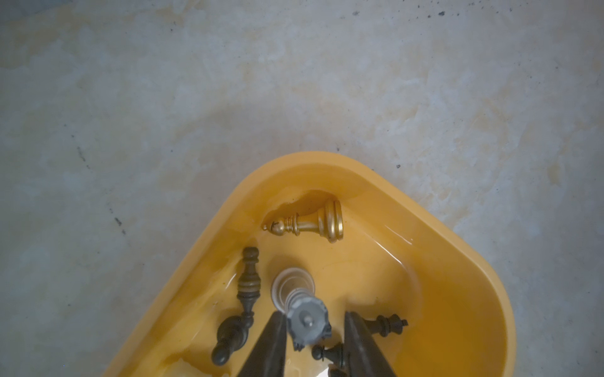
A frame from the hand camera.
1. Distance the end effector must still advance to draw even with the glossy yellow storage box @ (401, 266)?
~61 mm
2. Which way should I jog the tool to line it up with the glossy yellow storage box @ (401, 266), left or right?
right
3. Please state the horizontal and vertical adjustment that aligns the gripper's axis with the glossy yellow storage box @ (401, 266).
right 73 mm, then down 32 mm
